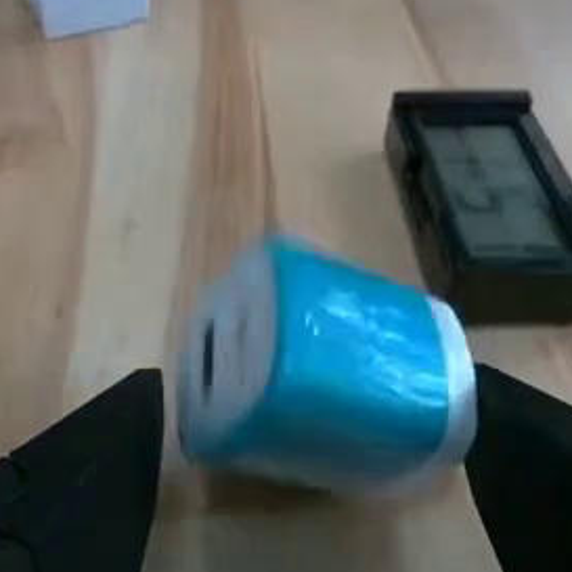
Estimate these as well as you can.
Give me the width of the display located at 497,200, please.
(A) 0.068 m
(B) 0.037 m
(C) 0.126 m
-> B
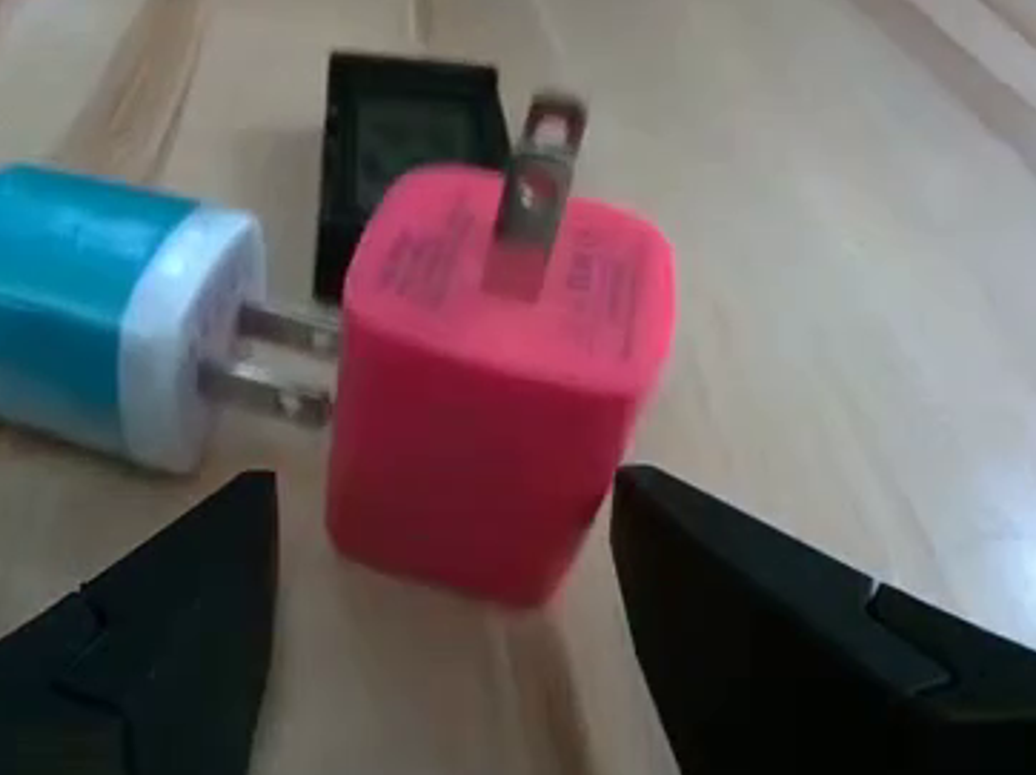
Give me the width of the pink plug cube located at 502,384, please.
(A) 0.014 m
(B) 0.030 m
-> B
